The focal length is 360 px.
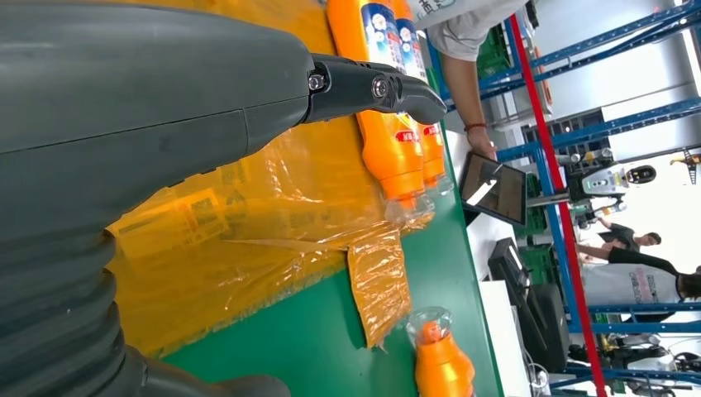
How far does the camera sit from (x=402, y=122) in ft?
1.337

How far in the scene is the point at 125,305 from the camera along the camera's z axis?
0.676 feet

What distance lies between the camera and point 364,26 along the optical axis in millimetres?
390
